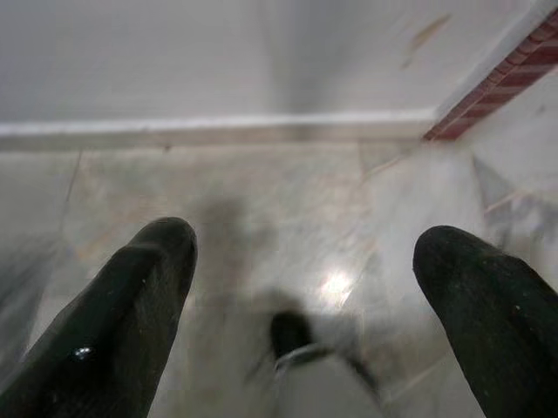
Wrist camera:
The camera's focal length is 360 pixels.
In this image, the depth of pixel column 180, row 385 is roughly 63.7 cm.
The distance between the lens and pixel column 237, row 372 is 63.8 cm.
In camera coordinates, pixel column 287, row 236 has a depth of 67.9 cm.
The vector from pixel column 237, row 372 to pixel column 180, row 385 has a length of 10.6 cm.
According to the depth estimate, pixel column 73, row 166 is 72.1 cm from the camera.
